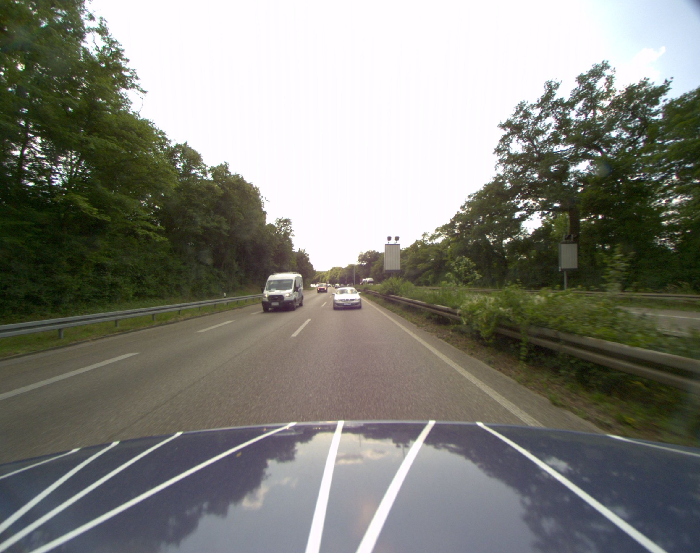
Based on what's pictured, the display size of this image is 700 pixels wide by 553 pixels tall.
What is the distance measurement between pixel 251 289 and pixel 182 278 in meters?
16.6

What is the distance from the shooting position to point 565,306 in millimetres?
4792

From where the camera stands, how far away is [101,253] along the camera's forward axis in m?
14.9

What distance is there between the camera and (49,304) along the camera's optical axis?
10.3 m

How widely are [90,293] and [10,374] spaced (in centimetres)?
836

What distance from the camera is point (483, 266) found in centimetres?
4539

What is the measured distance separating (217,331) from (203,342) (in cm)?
189

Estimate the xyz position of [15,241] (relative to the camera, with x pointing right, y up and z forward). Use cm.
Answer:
(-1208, 126, 935)

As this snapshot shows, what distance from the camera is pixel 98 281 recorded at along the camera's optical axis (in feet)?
45.0

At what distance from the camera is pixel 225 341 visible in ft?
27.0

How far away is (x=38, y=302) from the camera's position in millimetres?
10152

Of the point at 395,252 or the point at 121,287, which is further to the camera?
the point at 395,252

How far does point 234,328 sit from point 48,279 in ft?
25.8

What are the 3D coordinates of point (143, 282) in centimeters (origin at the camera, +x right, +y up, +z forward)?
(-1272, -37, 1614)

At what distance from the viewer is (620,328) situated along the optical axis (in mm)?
3717

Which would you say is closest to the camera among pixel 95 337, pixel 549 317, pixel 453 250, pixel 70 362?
pixel 549 317

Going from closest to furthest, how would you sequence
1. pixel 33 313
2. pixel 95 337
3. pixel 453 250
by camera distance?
1. pixel 95 337
2. pixel 33 313
3. pixel 453 250

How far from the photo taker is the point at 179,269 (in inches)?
758

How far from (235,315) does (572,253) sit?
1039 inches

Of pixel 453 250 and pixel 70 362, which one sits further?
pixel 453 250

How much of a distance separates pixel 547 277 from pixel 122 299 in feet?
112

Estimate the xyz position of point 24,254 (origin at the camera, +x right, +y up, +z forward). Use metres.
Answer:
(-12.14, 0.81, 9.64)

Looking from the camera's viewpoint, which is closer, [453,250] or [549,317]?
[549,317]
